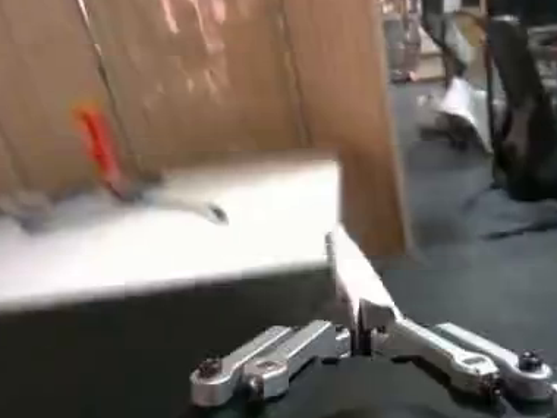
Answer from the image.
* **the spot at 81,87 depth from viewpoint (feet):** 4.7
* **distance from camera to the spot at 82,398 (feet):** 1.8
* **the spot at 478,222 depth (feet):** 8.1
* **closer to camera (the spot at 455,97 vs the spot at 403,247):** spot at 403,247
* **the spot at 279,5 depth (feet):** 4.1
* **line length the spot at 455,97 to the spot at 82,398 (feet):** 11.1
* **measured distance the spot at 279,5 to the spot at 480,121 (feet):** 7.9
* **the spot at 480,121 distance from lens (feet):** 10.5
